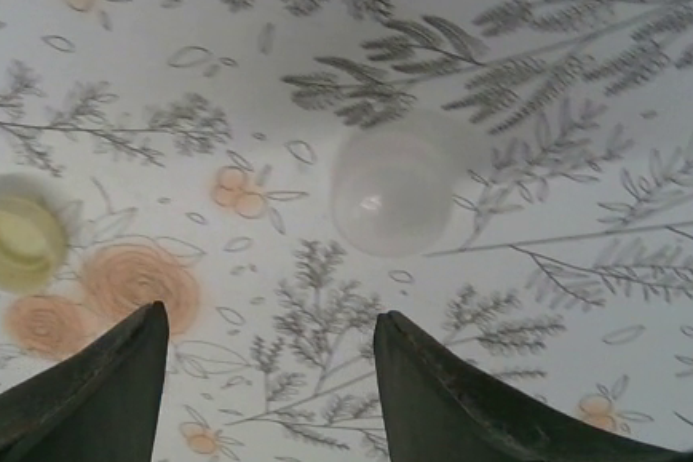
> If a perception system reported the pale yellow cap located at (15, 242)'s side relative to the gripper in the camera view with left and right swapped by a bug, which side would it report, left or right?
Right.
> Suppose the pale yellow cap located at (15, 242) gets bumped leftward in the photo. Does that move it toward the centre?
No.
